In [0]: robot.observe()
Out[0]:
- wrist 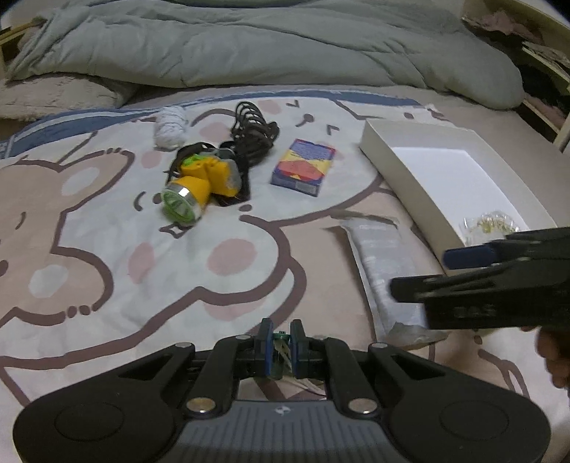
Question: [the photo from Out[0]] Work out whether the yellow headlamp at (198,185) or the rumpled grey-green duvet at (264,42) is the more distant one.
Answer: The rumpled grey-green duvet.

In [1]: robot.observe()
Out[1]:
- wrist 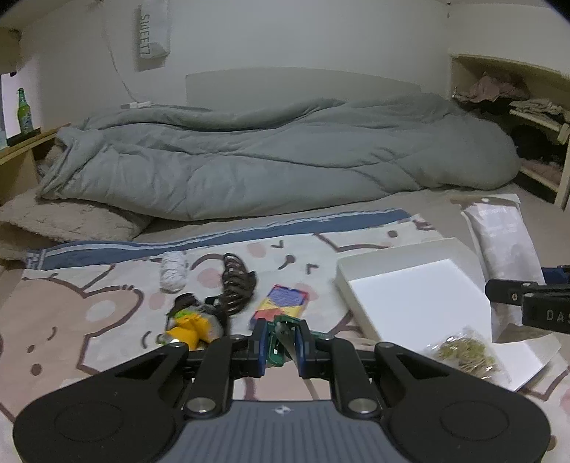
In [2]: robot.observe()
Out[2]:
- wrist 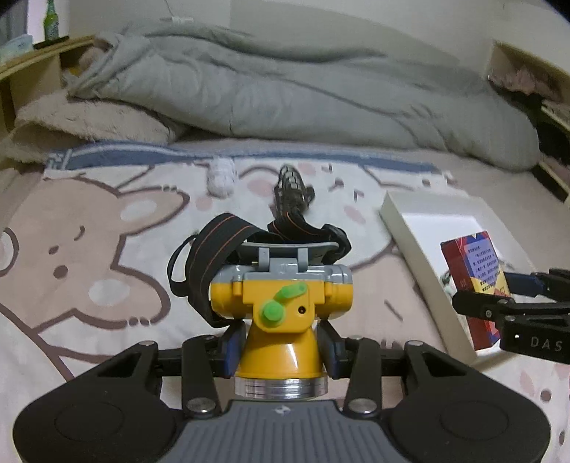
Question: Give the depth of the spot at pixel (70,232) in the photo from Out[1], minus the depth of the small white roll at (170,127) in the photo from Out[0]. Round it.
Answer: 0.13 m.

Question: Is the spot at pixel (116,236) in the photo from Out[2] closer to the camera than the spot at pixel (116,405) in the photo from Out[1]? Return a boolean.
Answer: False

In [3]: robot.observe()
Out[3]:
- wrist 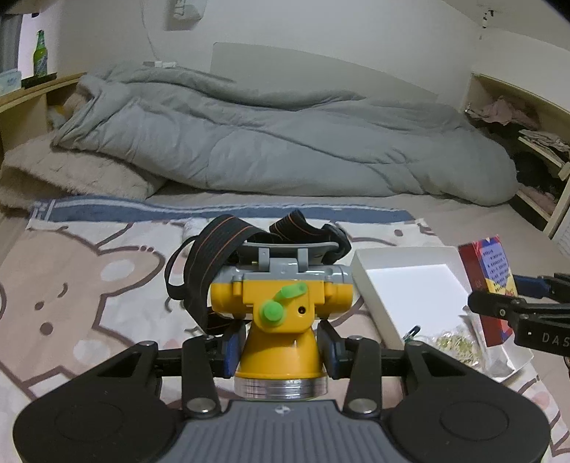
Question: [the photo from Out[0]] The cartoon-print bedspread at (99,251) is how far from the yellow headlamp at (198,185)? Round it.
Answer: 0.13 m.

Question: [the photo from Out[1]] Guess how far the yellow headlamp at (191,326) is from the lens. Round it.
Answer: 0.34 m.

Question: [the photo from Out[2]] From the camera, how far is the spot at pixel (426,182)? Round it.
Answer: 0.59 m.

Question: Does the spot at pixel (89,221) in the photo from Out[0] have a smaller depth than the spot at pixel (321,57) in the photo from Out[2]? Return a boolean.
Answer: True

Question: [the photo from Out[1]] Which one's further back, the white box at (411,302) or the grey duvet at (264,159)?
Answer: The grey duvet.

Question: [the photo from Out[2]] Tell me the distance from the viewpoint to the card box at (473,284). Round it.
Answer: 0.17 m.

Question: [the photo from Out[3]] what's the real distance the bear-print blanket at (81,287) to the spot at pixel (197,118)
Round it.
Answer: 0.54 m.

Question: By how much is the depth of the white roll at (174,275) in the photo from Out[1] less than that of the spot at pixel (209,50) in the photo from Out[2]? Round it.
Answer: 0.20 m.

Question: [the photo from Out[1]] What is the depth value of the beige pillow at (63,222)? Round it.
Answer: 0.48 m.

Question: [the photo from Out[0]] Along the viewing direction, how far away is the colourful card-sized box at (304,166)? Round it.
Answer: 0.33 m.

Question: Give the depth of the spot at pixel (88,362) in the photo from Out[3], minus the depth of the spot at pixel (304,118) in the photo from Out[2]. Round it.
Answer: -0.40 m.

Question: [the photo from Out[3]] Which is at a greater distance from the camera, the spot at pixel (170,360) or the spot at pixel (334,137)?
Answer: The spot at pixel (334,137).

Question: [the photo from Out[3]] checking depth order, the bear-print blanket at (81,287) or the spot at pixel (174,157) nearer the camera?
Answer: The bear-print blanket at (81,287).

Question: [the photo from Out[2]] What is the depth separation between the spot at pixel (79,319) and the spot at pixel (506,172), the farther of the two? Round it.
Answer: 0.60 m.

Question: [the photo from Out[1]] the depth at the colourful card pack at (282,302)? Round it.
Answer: 0.40 m.

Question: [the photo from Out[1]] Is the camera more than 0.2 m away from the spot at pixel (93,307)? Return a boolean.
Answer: True

